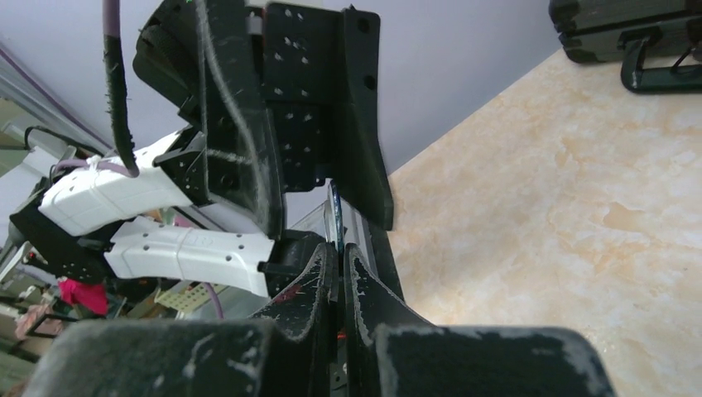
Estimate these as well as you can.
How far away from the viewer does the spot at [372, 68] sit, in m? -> About 0.185m from the camera.
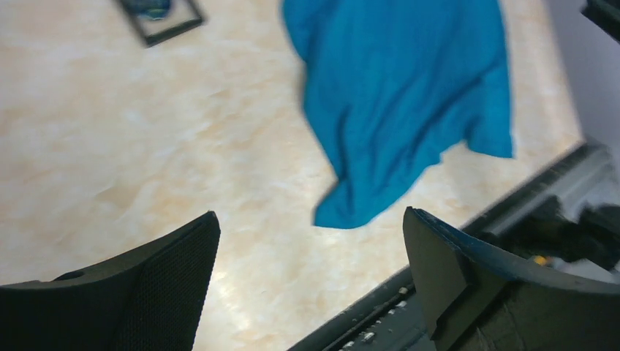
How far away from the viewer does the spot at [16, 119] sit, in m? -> About 0.278m from the camera.
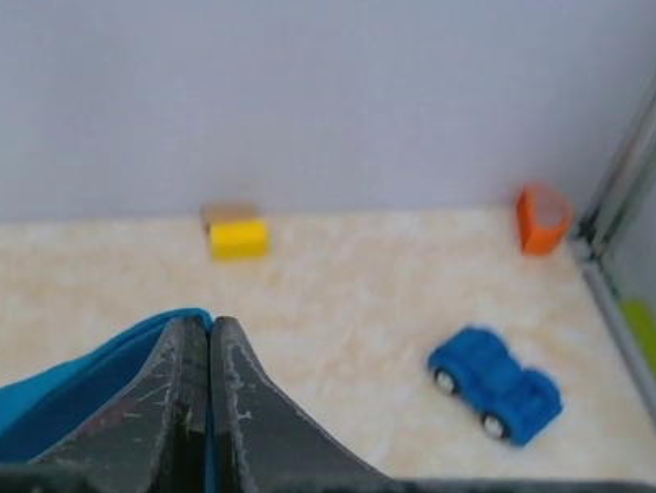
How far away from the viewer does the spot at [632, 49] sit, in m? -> About 0.612m from the camera.
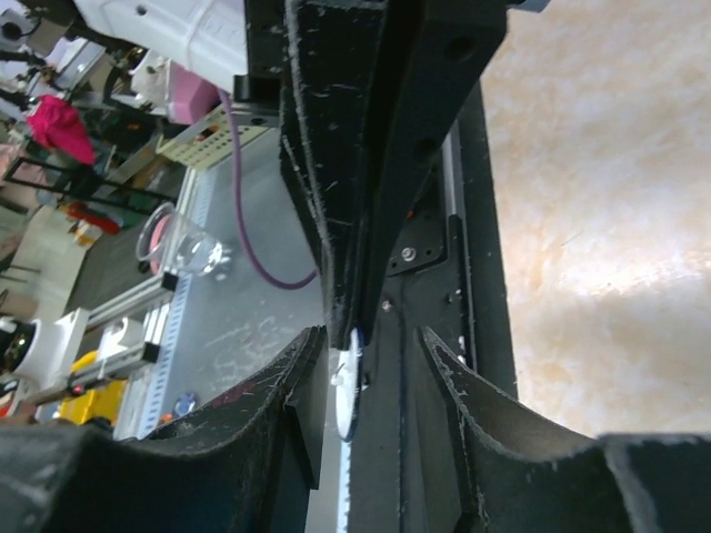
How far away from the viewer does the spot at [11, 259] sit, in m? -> About 3.691m from the camera.
